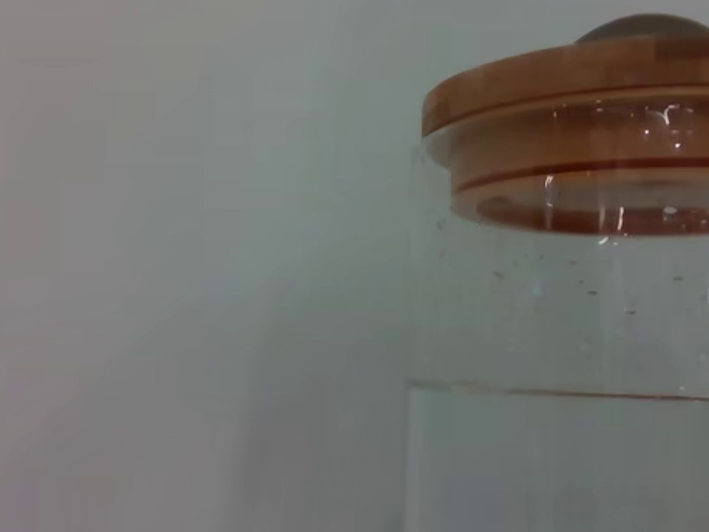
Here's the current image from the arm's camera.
Tell me how far it is between the wooden lid at (666, 78) and pixel (176, 395). Give it in centimeters.
Approx. 21.7 cm
Estimate depth: pixel (618, 115). Give it in centimeters.
Approx. 23.5 cm
Which of these is closer to the viewer: pixel (459, 81) or the wooden lid at (666, 78)?
The wooden lid at (666, 78)
Work out how far pixel (641, 119) is from pixel (105, 62). Give it in centimeters.
Approx. 22.2 cm
Can you tell how far pixel (105, 62) is from the camera in centimeters?
Approx. 37.2 cm
Does pixel (507, 31) appear closer to the camera than pixel (641, 119) in this picture? Return a boolean.
False
